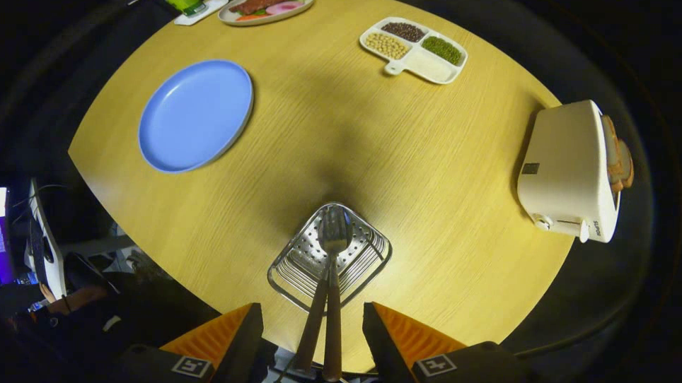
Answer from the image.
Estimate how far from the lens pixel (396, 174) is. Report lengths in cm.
28.7 cm
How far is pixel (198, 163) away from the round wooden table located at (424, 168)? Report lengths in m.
0.305 m
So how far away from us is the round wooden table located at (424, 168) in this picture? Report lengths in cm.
28.7 cm
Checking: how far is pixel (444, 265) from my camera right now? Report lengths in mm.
277 mm
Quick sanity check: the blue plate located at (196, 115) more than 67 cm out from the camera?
No
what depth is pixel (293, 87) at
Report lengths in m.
0.297 m
